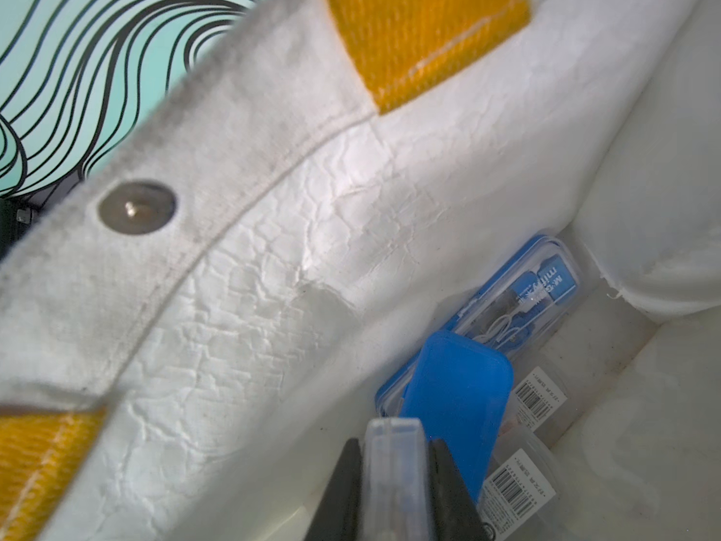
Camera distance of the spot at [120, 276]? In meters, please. 0.072 meters.
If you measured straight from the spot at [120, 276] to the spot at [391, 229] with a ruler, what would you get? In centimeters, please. Roughly 6.7 centimeters in a straight line.
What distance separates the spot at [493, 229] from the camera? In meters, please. 0.145 meters, roughly.
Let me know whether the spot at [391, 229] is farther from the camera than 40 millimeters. yes
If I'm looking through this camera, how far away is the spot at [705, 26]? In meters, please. Depth: 0.073 meters.
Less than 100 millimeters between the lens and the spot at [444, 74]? yes
